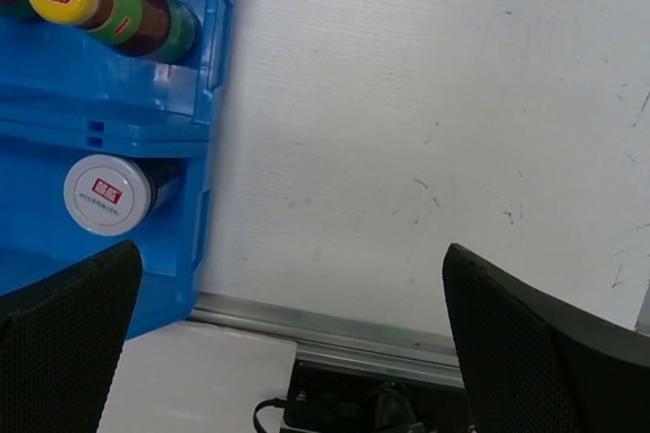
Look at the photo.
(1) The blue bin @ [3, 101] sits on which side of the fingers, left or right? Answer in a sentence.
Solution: The blue bin @ [3, 101] lies to the gripper's left.
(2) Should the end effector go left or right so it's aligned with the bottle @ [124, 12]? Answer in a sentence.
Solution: The bottle @ [124, 12] is positioned to the gripper's left.
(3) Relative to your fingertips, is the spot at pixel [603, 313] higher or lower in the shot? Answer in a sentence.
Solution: In the shot, the spot at pixel [603, 313] appears lower than the fingertips.
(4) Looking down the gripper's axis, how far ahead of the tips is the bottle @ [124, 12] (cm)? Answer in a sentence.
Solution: To be level with the bottle @ [124, 12], the gripper must still advance 19.0 cm.
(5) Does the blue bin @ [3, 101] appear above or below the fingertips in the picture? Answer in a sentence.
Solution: In the picture, the blue bin @ [3, 101] is above the fingertips.
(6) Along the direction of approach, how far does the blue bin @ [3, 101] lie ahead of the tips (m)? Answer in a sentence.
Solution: The approach-axis offset between the TCP and the blue bin @ [3, 101] is 0.206 m.
